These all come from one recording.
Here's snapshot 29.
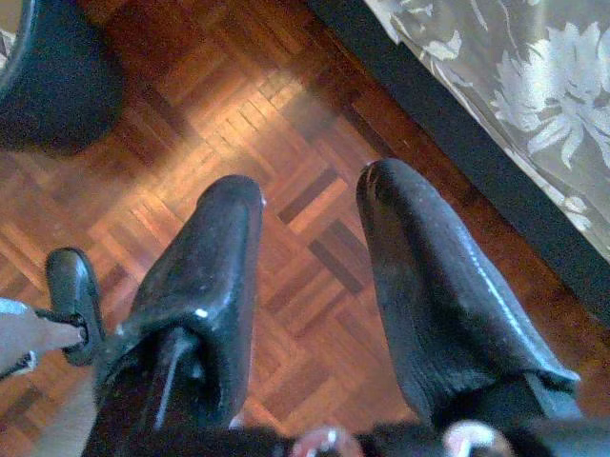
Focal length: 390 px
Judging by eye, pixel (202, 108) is 25 inches from the camera.
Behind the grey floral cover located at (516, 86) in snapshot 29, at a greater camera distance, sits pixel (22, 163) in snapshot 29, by 9 inches.
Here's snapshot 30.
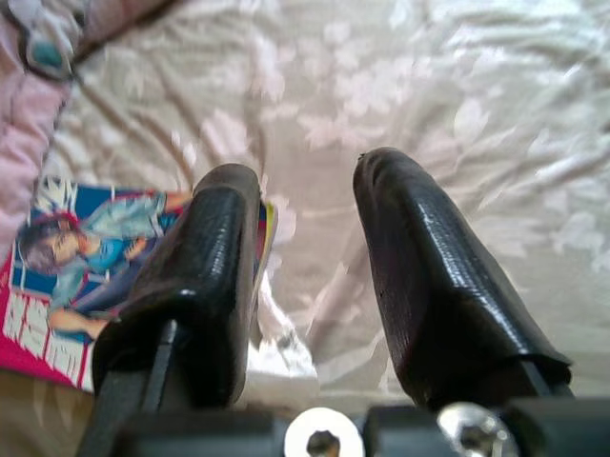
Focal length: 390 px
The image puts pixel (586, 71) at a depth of 12 inches.
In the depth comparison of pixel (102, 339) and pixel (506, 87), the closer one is pixel (102, 339).
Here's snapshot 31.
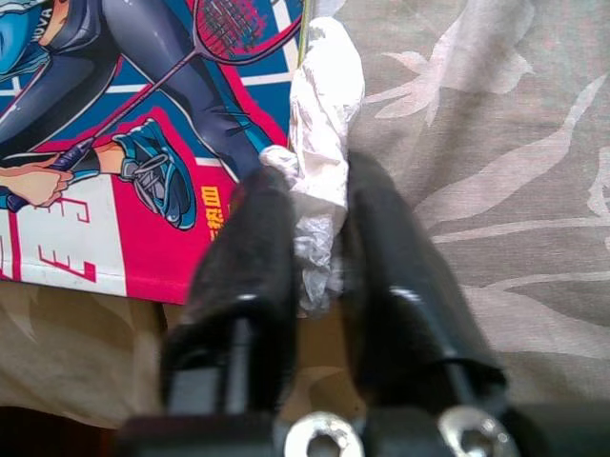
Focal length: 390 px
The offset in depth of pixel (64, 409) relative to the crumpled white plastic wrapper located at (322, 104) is 2 inches.
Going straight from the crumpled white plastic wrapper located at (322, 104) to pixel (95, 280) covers 4 inches.
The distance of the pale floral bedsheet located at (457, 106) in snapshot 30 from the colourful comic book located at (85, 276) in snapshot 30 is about 12 inches.
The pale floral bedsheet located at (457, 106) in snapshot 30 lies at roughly 12 inches from the camera.
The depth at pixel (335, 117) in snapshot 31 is 4 inches.
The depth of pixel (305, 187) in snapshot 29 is 26 inches.
